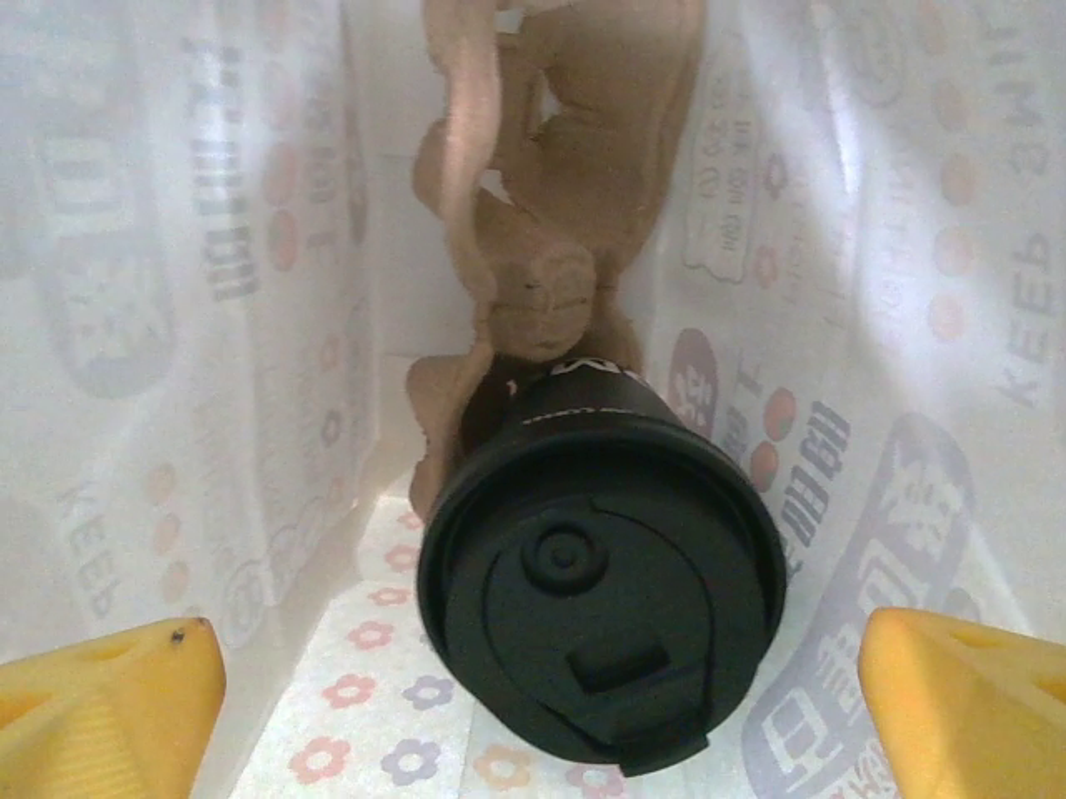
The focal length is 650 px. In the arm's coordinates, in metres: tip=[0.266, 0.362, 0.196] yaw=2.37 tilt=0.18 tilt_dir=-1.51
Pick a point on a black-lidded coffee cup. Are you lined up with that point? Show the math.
Black-lidded coffee cup: at (603, 605)
Going straight down, the gripper lands at: (564, 522)
Error right in the image: about 0.008 m
Error up in the image: about -0.019 m
Image right, in the arm's axes = (cos(yaw), sin(yaw)) = (cos(2.37), sin(2.37)) = (-0.717, 0.697)
Image up, in the arm's axes = (-sin(yaw), cos(yaw)) = (-0.697, -0.717)
Move = error right * image right + error up * image up = 0.008 * (-0.717, 0.697) + (-0.019) * (-0.697, -0.717) = (0.008, 0.019) m
New position = tip + move = (0.266, 0.362) + (0.008, 0.019) = (0.274, 0.381) m
Length of the move = sqrt(0.008^2 + 0.019^2) = 0.021 m
Lined up (within 0.02 m)? 0.021 >= 0.02, so no
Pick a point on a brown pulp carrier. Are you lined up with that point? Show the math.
Brown pulp carrier: at (558, 185)
Going straight down, the gripper lands at: (564, 522)
Error right in the image: about -0.013 m
Error up in the image: about 0.063 m
Image right, in the arm's axes = (cos(yaw), sin(yaw)) = (cos(2.37), sin(2.37)) = (-0.717, 0.697)
Image up, in the arm's axes = (-sin(yaw), cos(yaw)) = (-0.697, -0.717)
Move = error right * image right + error up * image up = -0.013 * (-0.717, 0.697) + 0.063 * (-0.697, -0.717) = (-0.035, -0.054) m
New position = tip + move = (0.266, 0.362) + (-0.035, -0.054) = (0.231, 0.308) m
Length of the move = sqrt((-0.035)^2 + (-0.054)^2) = 0.064 m
Lined up (within 0.02 m)? 0.064 >= 0.02, so no
